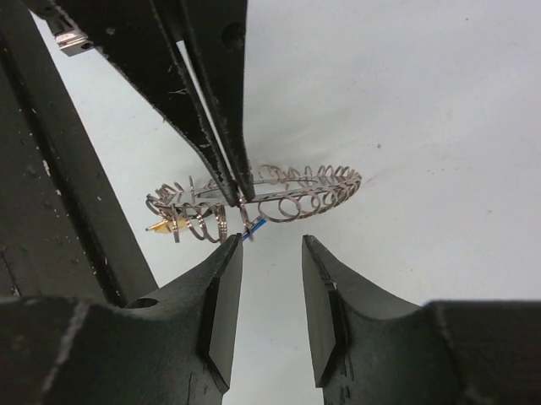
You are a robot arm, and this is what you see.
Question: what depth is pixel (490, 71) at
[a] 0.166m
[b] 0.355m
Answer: b

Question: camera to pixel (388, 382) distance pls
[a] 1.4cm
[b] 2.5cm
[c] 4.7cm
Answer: c

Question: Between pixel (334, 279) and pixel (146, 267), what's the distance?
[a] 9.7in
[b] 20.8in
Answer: a

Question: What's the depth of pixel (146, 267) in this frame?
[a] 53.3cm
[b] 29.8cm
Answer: b

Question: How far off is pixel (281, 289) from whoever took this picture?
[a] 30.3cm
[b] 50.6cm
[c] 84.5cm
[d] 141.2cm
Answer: a

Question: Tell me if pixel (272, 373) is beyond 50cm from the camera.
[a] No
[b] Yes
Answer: a

